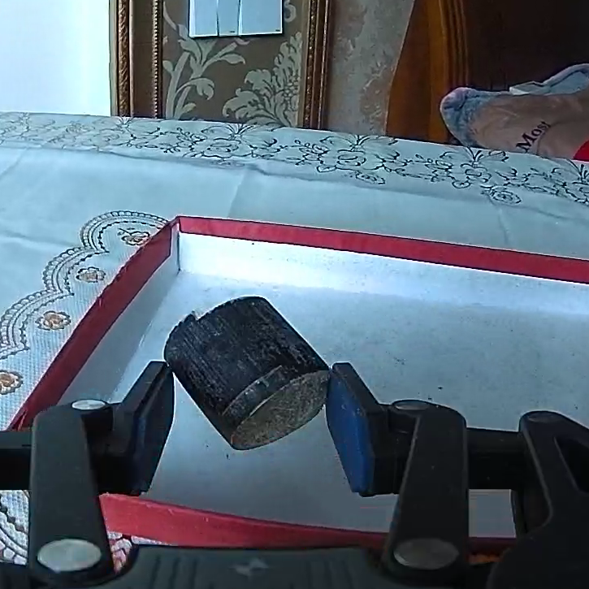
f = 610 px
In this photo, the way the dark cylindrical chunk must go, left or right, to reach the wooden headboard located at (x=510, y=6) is right.
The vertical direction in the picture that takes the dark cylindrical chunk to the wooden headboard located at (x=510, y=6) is up.
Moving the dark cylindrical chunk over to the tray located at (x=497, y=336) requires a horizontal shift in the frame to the right.
